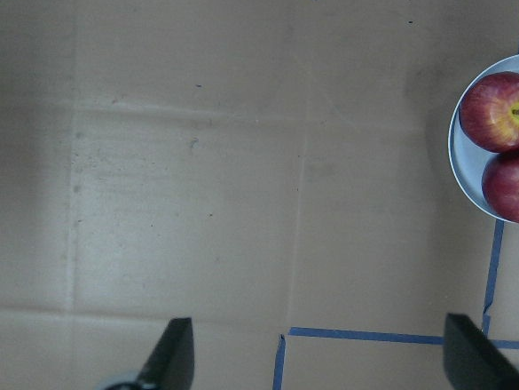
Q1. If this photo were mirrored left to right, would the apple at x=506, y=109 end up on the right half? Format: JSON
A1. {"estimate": "no"}

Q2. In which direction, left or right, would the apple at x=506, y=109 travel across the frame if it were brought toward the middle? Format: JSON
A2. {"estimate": "left"}

